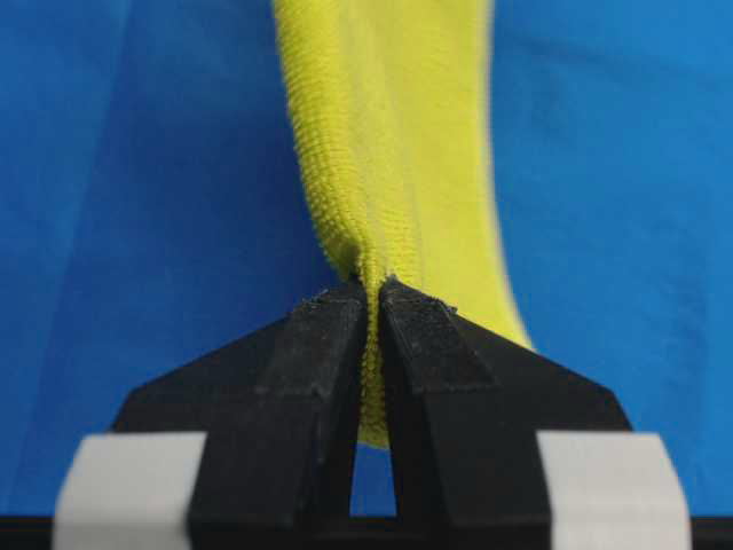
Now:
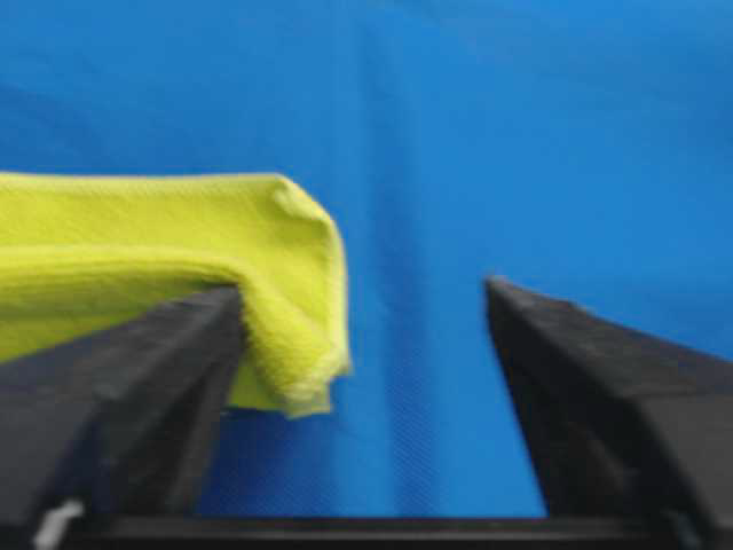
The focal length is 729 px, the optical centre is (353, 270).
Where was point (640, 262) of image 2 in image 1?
out of view
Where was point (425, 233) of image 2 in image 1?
out of view
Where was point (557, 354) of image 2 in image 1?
on the gripper
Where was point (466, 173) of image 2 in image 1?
out of view
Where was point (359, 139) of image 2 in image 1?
out of view
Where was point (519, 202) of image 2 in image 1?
out of view
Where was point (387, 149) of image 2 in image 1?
out of view
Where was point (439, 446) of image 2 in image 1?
out of view
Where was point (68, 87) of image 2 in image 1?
out of view
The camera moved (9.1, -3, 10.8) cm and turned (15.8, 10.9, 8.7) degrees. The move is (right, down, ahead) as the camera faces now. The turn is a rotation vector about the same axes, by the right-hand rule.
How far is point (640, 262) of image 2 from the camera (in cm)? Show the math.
In image 1: out of view, so can't triangulate
Estimated depth ≈ 26.9 cm
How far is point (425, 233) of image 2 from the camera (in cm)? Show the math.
In image 1: out of view, so can't triangulate
Estimated depth ≈ 26.3 cm
